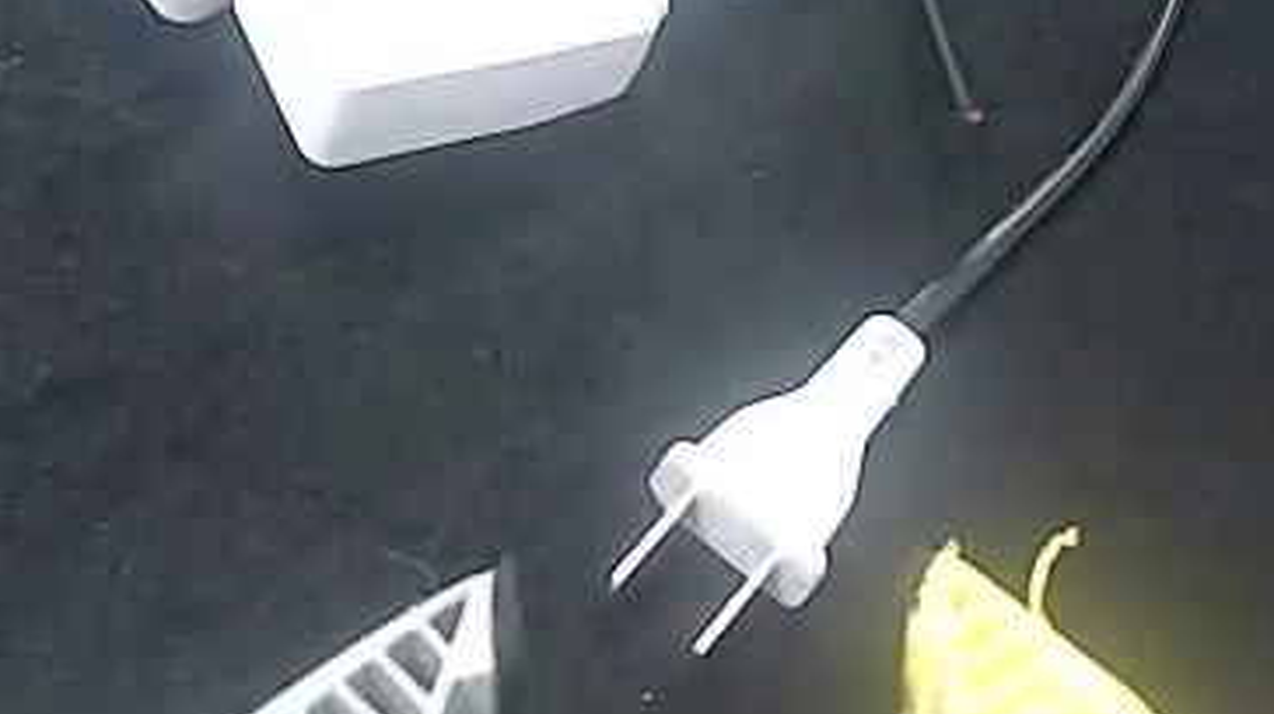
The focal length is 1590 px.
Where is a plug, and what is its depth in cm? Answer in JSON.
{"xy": [761, 491], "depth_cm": 19.1}
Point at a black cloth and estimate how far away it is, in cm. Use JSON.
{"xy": [43, 407], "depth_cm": 19.1}
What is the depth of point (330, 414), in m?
0.198
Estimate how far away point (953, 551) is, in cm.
20.7
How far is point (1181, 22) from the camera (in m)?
0.255
